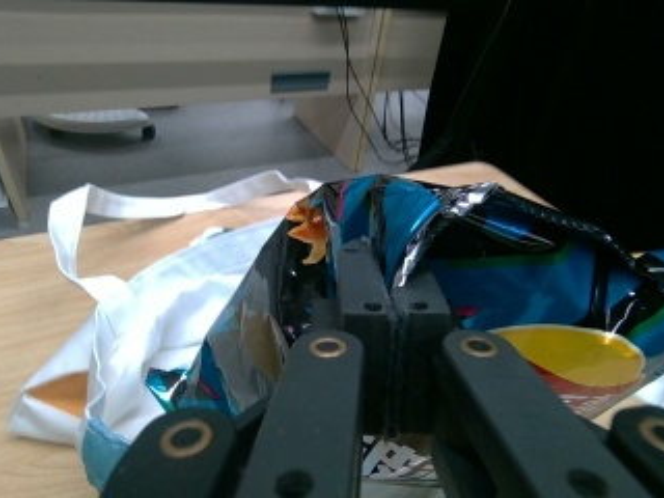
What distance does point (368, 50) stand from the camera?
1.519 meters

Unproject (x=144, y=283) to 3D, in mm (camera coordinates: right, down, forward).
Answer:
(-124, 23, 297)

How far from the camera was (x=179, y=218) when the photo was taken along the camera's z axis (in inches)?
18.42

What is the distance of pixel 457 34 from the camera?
4.444ft

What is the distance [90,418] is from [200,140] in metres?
1.774

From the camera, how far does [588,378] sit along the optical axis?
117 mm

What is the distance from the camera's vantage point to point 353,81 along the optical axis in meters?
1.562

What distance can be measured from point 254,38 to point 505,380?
1.437 metres

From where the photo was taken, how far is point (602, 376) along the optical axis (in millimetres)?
116

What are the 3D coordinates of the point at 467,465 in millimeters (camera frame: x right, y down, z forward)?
(21, 34, 70)

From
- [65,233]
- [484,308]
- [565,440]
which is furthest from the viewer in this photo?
[65,233]

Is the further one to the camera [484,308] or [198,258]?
[198,258]

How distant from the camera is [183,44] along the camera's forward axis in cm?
125.3

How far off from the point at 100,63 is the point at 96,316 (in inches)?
46.70

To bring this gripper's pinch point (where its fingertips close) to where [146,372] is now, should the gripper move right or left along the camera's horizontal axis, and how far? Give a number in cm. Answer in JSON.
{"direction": "left", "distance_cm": 12.3}

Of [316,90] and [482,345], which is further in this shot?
[316,90]

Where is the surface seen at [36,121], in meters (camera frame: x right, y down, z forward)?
(-1.151, -0.497, 1.730)

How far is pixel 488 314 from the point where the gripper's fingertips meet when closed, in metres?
0.034

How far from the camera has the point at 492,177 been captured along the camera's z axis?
632 millimetres

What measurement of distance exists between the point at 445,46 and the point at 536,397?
5.040ft

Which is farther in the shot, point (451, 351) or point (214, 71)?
point (214, 71)

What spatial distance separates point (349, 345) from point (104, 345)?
8.77 inches

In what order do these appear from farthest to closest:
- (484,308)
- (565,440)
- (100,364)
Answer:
(100,364) → (484,308) → (565,440)

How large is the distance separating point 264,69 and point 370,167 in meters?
0.607

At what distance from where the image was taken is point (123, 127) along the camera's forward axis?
167.1 centimetres

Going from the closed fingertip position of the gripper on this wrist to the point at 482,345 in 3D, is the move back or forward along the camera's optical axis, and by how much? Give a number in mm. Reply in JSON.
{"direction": "back", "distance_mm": 39}

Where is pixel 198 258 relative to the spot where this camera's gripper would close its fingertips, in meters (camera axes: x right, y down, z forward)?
(-0.107, -0.001, 0.215)
